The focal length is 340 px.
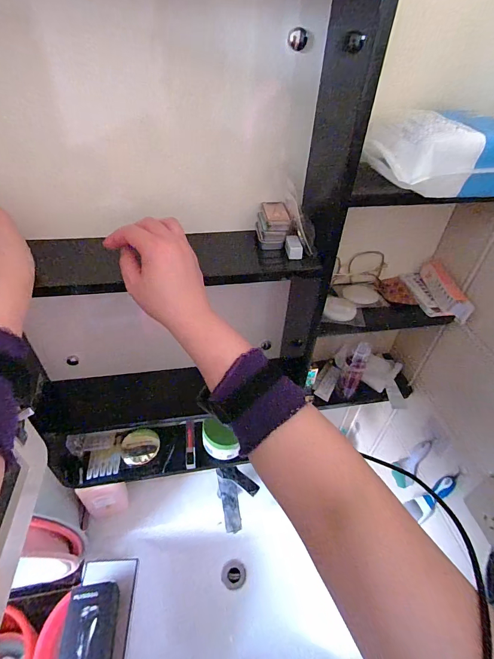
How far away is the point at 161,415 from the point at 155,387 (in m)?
0.06

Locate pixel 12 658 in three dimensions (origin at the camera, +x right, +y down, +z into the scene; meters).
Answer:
(-0.860, 1.209, 1.249)

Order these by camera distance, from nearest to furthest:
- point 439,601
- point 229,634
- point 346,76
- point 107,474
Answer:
1. point 439,601
2. point 346,76
3. point 107,474
4. point 229,634

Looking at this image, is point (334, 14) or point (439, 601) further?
point (334, 14)

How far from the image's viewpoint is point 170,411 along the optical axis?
2.386 feet

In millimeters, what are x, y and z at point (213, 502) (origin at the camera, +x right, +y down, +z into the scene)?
(-95, 496, 973)

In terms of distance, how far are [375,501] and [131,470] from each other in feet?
1.75

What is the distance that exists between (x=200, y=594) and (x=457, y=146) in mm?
1062

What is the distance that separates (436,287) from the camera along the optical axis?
1.703 feet

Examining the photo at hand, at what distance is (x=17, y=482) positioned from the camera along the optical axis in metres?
0.47

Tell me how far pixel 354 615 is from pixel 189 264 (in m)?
0.33

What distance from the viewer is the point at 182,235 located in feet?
1.22

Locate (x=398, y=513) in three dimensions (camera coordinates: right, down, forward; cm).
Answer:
(12.8, 15.6, 28.7)

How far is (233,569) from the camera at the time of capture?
0.93 meters

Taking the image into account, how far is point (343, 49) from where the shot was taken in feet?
1.13

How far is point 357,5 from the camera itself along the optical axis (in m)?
0.32

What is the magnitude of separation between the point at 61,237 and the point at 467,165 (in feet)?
1.57

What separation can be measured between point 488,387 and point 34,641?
156.6 centimetres

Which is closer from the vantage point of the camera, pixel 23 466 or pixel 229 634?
pixel 23 466

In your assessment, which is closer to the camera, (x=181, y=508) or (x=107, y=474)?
(x=107, y=474)

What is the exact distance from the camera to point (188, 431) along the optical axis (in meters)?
0.71

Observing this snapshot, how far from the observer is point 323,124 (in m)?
0.39

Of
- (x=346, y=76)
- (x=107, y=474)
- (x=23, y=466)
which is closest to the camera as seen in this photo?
(x=346, y=76)
